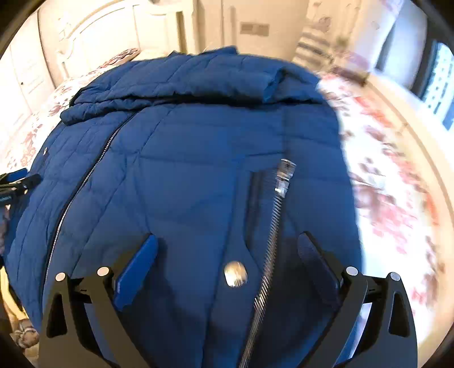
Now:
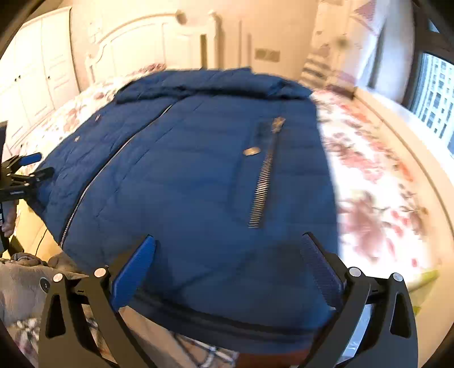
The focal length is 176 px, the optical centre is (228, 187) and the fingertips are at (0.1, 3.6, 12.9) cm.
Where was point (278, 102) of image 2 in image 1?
[281, 111]
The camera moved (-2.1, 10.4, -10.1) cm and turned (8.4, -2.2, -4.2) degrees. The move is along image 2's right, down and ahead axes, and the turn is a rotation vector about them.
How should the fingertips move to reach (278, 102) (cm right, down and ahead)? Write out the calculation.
Match in image 1: (281, 111)
Lens distortion: too large to triangulate
Depth by eye ~ 29.0 cm
Right of the camera ~ 9.4 cm
Down from the camera ~ -15.9 cm
From the fingertips = (right, down, depth) - fingertips = (9.4, -15.9, 29.0) - (0.1, 3.6, 12.9) = (9.3, -19.5, 16.1) cm
Between the fingers? no
